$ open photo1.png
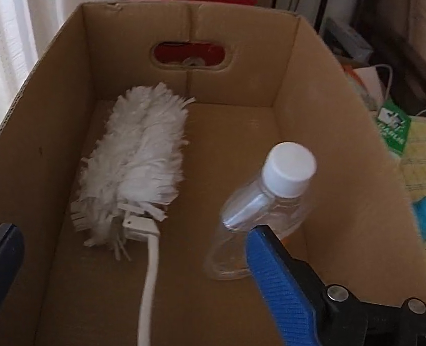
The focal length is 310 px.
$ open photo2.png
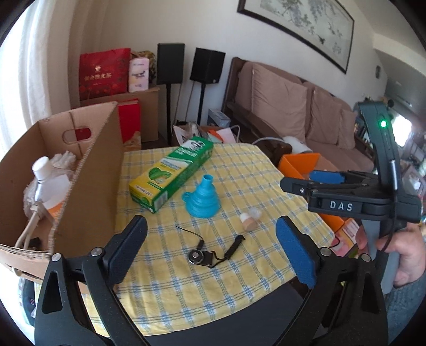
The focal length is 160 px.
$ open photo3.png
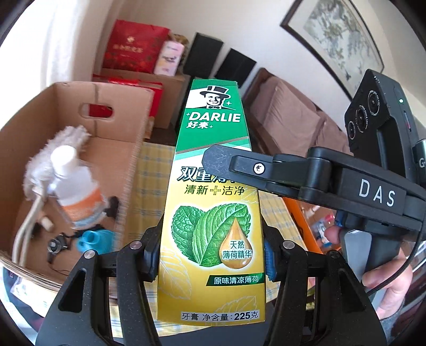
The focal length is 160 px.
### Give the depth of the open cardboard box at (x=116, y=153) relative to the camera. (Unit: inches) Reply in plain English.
12.6in or so.

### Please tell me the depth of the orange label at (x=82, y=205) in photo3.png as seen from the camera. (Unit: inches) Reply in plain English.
Close to 5.9in.

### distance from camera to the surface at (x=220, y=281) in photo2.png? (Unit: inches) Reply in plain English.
I'd say 7.6in.

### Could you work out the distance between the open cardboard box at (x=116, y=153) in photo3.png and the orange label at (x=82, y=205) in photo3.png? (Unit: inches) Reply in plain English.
Roughly 7.7in in a straight line.

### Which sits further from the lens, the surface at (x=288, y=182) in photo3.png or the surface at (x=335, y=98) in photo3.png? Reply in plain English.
The surface at (x=335, y=98) in photo3.png is further away.

